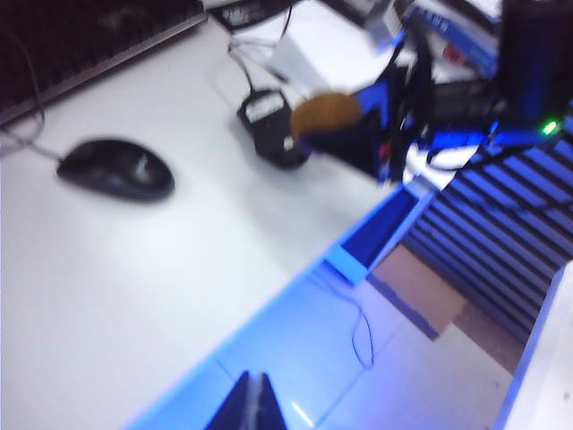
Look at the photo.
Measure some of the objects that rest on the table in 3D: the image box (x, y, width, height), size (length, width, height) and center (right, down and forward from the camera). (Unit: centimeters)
black computer mouse: [57, 139, 118, 62]; [10.4, 5.0, 3.4]; [-16.4, -4.1, 40.6] cm

